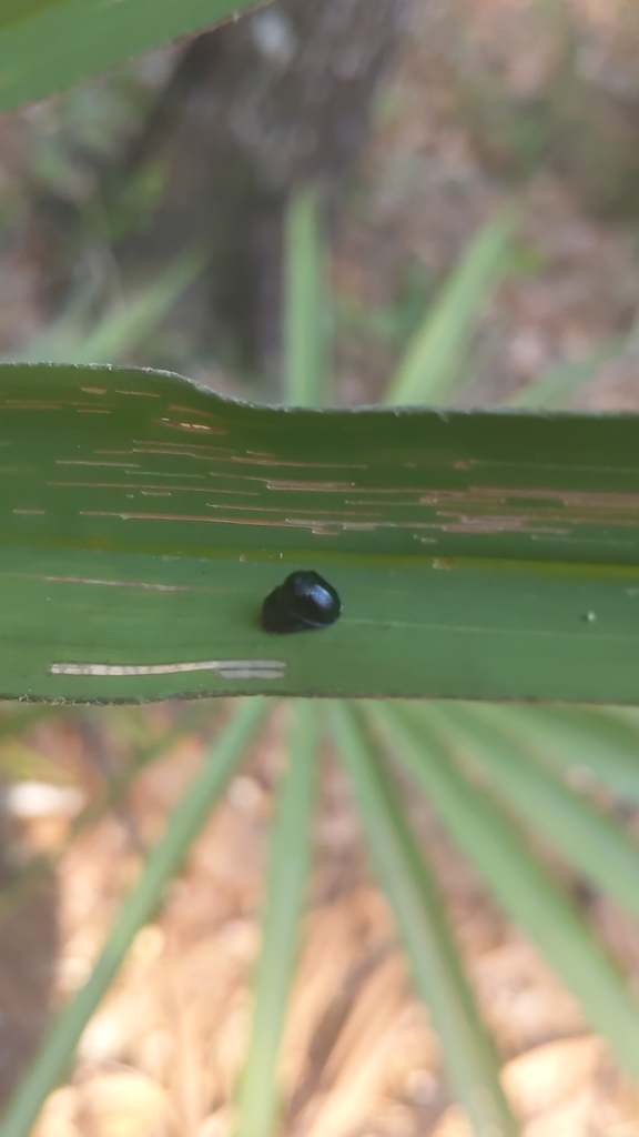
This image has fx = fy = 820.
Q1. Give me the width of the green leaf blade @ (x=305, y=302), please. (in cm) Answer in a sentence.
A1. The width across the green leaf blade @ (x=305, y=302) works out to 1.7 cm.

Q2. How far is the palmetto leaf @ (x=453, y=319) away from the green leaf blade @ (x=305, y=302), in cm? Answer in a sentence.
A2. Taking depth into account, the palmetto leaf @ (x=453, y=319) and the green leaf blade @ (x=305, y=302) are 6.3 cm apart.

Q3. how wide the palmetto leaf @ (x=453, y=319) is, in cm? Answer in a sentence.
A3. The span of the palmetto leaf @ (x=453, y=319) from edge to edge is 2.0 cm.

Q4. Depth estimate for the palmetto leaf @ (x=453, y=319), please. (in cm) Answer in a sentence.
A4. Along the camera's viewing axis, the palmetto leaf @ (x=453, y=319) is 34.2 cm out.

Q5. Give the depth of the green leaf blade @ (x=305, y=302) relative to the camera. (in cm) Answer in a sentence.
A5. The range from the camera to the green leaf blade @ (x=305, y=302) is 32.9 cm.

